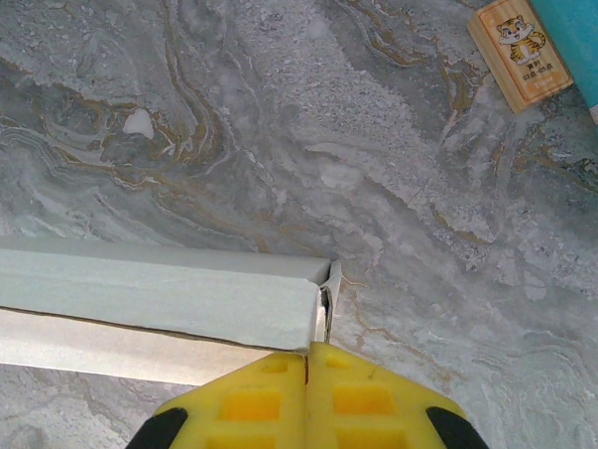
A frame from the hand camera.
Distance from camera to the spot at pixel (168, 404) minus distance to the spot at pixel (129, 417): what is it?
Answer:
-17.3 centimeters
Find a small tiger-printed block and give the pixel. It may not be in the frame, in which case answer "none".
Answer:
(521, 48)
